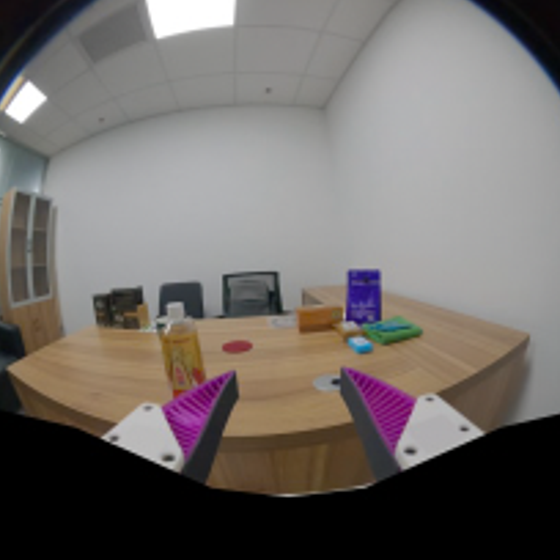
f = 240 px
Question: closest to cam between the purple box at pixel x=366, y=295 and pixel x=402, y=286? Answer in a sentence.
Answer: The purple box at pixel x=366, y=295 sits closer.

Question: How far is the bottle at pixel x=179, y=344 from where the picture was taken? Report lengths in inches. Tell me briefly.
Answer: Somewhere near 13.8 in.

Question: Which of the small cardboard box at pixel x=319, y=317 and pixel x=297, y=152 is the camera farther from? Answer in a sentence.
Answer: Pixel x=297, y=152, it's more distant.

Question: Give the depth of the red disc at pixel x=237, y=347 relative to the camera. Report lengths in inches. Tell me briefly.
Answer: 25.6 in.

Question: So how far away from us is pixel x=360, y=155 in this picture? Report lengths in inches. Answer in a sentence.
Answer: Pixel x=360, y=155 sits about 60.6 in away.

